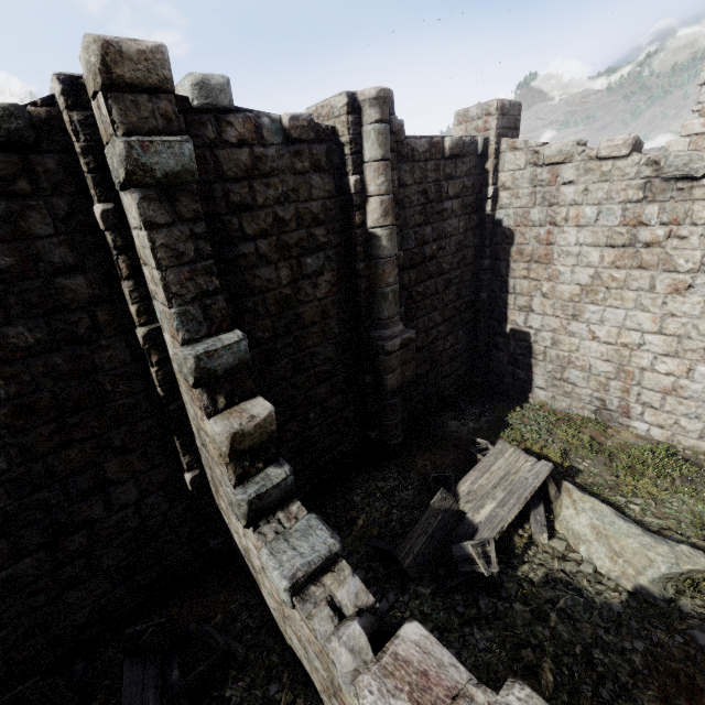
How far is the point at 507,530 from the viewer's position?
276 inches

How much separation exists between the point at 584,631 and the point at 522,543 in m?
1.57

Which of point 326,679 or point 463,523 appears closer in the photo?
point 326,679

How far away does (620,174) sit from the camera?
7.77 m

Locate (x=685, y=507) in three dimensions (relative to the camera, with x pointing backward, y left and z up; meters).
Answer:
(-6.96, -6.58, -3.05)

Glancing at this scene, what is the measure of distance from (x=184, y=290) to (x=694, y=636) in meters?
8.50

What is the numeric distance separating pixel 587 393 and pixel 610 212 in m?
4.74

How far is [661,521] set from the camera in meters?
6.69

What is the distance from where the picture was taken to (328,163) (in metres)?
6.76

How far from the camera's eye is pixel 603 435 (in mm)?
9297

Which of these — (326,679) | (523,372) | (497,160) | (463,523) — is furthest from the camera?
(523,372)

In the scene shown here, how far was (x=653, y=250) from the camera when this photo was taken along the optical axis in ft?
25.4

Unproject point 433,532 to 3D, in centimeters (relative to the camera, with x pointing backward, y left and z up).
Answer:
(-685, -157, -350)

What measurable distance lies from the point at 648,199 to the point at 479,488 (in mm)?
7150

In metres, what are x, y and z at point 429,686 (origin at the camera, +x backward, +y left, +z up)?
(-3.07, -0.67, -2.91)

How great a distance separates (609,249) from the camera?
835 cm

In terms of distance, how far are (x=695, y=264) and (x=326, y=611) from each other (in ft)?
30.9

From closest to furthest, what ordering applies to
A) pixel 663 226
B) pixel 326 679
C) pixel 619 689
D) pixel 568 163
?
pixel 326 679
pixel 619 689
pixel 663 226
pixel 568 163

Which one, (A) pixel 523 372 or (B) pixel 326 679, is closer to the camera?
(B) pixel 326 679

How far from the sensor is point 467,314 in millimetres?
11117

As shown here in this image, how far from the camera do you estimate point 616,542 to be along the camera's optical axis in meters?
6.18

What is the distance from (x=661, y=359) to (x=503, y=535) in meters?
5.64

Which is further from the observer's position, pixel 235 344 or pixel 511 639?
pixel 511 639
